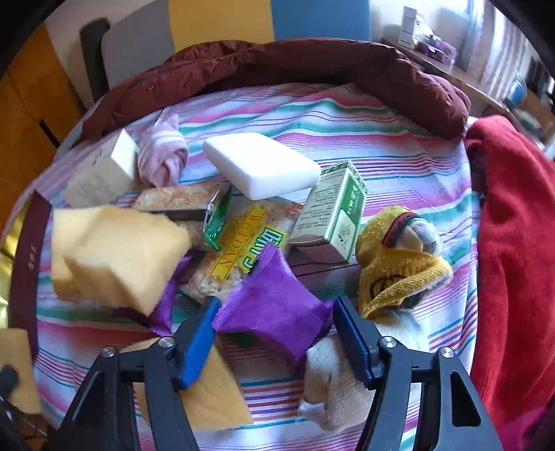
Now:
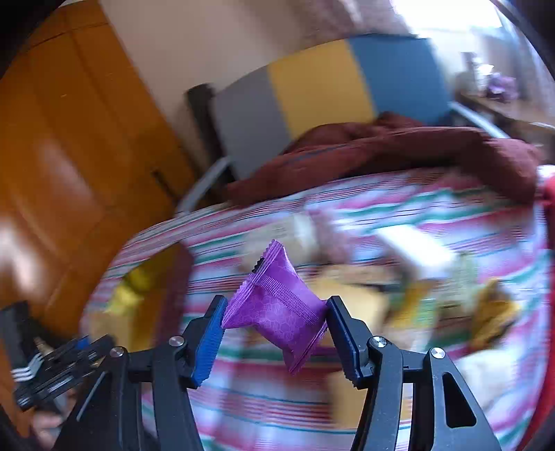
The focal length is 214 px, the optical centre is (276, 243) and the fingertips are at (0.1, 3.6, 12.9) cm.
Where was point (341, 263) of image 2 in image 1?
[164, 185]
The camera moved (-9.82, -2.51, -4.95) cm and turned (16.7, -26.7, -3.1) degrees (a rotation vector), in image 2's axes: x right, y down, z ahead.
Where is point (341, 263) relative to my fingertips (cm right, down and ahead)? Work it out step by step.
Match in image 1: (164, 185)
Lens distortion: too large to triangulate
Depth by eye: about 25.7 cm
Right of the camera: about 8.1 cm
Down from the camera: about 2.5 cm
From the fingertips = (right, down, depth) - fingertips = (8.1, 2.5, 25.7) - (0.1, 3.6, 12.9) = (8.0, -1.1, 12.8) cm
Between the fingers? no
